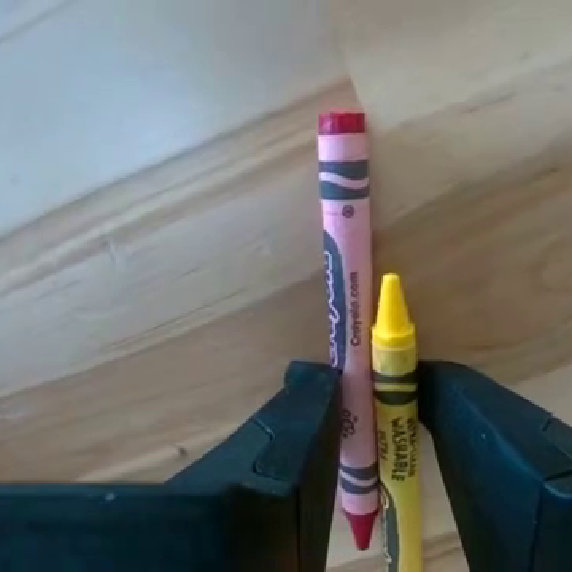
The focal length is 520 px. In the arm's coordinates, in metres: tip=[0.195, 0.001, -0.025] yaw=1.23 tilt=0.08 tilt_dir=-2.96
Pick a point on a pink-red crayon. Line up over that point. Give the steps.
Pink-red crayon: at (343, 286)
Going straight down, the gripper lands at: (392, 380)
Error right in the image ~ -0.010 m
Error up in the image ~ 0.024 m
Image right, in the arm's axes = (cos(yaw), sin(yaw)) = (cos(1.23), sin(1.23)) = (0.334, 0.942)
Image up, in the arm's axes = (-sin(yaw), cos(yaw)) = (-0.942, 0.334)
Move = error right * image right + error up * image up = -0.010 * (0.334, 0.942) + 0.024 * (-0.942, 0.334) = (-0.026, -0.001) m
New position = tip + move = (0.195, 0.001) + (-0.026, -0.001) = (0.169, 0.000) m
Distance to move = sqrt((-0.026)**2 + (-0.001)**2) = 0.026 m
Already lined up (within 0.02 m)? 0.026 >= 0.02, so no
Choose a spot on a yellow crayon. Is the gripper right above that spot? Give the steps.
Yellow crayon: at (393, 382)
Going straight down, the gripper lands at: (392, 380)
Error right in the image ~ -0.001 m
Error up in the image ~ 0.006 m
Image right, in the arm's axes = (cos(yaw), sin(yaw)) = (cos(1.23), sin(1.23)) = (0.334, 0.942)
Image up, in the arm's axes = (-sin(yaw), cos(yaw)) = (-0.942, 0.334)
Move = error right * image right + error up * image up = -0.001 * (0.334, 0.942) + 0.006 * (-0.942, 0.334) = (-0.006, 0.001) m
New position = tip + move = (0.195, 0.001) + (-0.006, 0.001) = (0.189, 0.002) m
Distance to move = sqrt((-0.006)**2 + 0.001**2) = 0.006 m
Lined up (within 0.02 m)? 0.006 < 0.02, so yes
